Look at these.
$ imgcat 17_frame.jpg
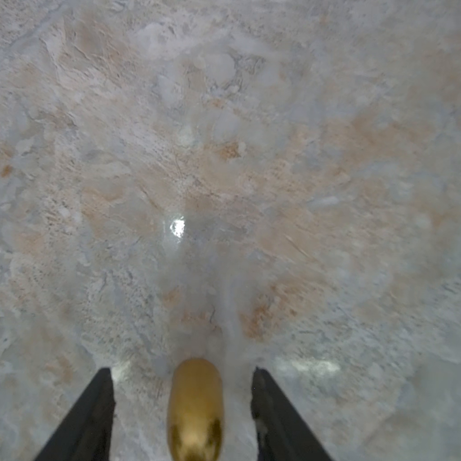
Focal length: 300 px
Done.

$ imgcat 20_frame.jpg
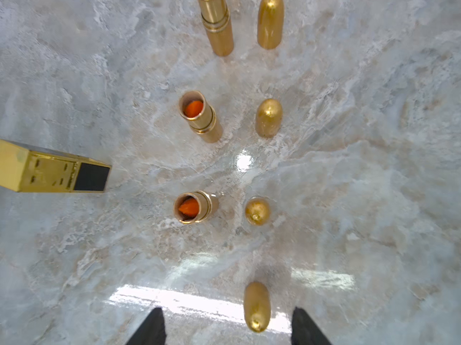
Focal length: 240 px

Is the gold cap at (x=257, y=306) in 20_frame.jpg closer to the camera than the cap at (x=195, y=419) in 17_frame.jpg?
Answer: No.
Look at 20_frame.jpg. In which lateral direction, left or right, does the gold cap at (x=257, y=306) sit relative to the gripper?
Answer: right
